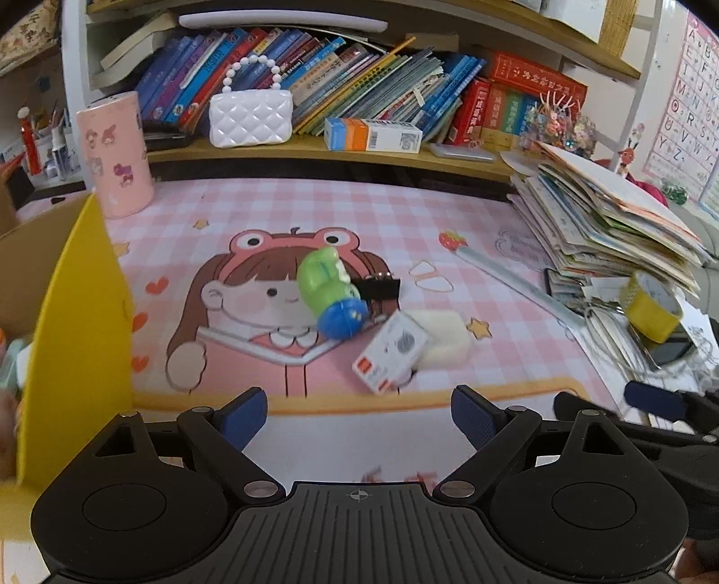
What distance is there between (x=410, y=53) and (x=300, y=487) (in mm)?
606

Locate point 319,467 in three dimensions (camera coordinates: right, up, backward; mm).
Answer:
(-27, -103, -202)

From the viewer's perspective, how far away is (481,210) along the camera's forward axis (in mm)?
481

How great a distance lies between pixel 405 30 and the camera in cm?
43.1

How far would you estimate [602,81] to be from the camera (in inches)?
17.18

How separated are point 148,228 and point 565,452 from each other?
45.2 centimetres

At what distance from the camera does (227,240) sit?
1.155 feet

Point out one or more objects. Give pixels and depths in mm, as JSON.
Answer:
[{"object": "counter", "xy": [404, 215], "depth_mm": 433}, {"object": "yellow box", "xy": [81, 341], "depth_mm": 144}, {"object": "green toy", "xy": [330, 292], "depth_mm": 256}]

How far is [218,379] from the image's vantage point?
0.23 meters

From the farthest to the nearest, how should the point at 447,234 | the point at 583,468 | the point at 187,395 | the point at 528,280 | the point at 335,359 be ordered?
the point at 447,234, the point at 528,280, the point at 335,359, the point at 187,395, the point at 583,468

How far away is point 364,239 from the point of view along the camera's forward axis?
0.38 m

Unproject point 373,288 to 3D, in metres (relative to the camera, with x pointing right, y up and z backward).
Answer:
(0.012, 0.020, -0.305)

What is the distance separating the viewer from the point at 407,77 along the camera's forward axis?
445 mm

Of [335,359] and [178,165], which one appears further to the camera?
[178,165]

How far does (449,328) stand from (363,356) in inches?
2.84

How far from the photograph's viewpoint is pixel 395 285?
30.9cm

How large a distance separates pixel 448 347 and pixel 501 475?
0.622 ft
